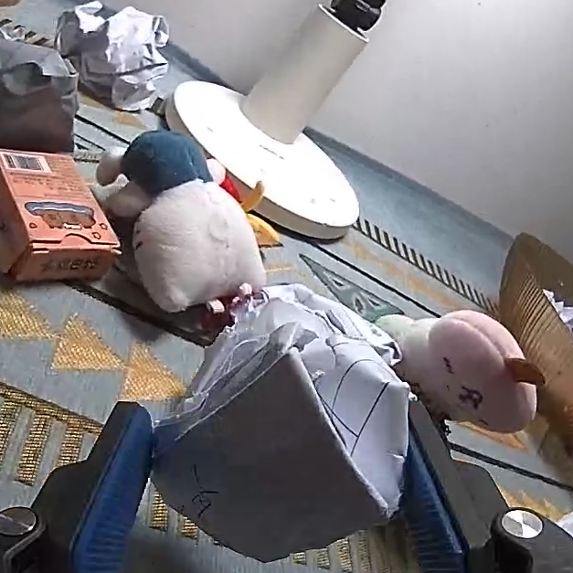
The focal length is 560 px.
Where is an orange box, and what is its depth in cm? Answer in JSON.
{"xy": [40, 217], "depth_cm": 18.9}
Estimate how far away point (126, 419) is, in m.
0.107
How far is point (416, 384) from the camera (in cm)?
22.4
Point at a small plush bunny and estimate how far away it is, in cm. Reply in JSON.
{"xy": [466, 366], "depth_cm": 19.2}
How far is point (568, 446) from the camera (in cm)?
38.3
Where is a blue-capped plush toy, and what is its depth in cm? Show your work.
Pixel: (197, 250)
Endpoints: (139, 137), (218, 298)
Size in pixels = √((218 − 139)² + (298 − 137)²) = 179 px
True size ≈ 7.4 cm
Depth = focal length × true size / size in pixels = 560 × 7.4 / 179 = 23.2 cm
